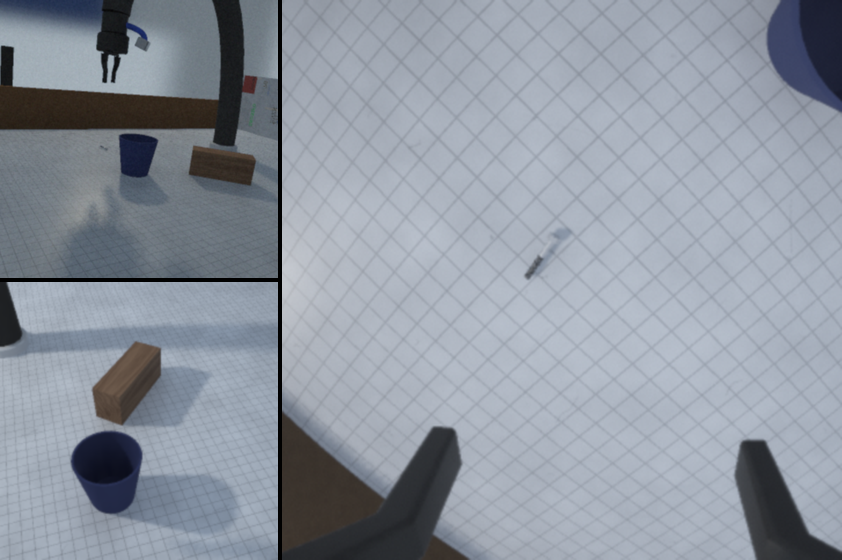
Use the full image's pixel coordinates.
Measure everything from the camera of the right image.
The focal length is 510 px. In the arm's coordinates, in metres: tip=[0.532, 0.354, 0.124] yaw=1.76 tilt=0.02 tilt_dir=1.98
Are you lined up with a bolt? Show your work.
Bolt: at (542, 254)
Where the gripper would land: (609, 241)
Gap right in the image ~ -0.036 m
Gap up in the image ~ -0.006 m
Image right, in the arm's axes = (cos(yaw), sin(yaw)) = (cos(1.76), sin(1.76)) = (-0.188, 0.982)
Image up, in the arm's axes = (-sin(yaw), cos(yaw)) = (-0.982, -0.188)
Move = gap right * image right + gap up * image up = -0.036 * (-0.188, 0.982) + (-0.006) * (-0.982, -0.188) = (0.013, -0.034) m
Goal = tip + move = (0.532, 0.354) + (0.013, -0.034) = (0.545, 0.320) m
Distance to move = sqrt(0.013**2 + (-0.034)**2) = 0.036 m
Lined up (within 0.02 m)? 0.036 >= 0.02, so no
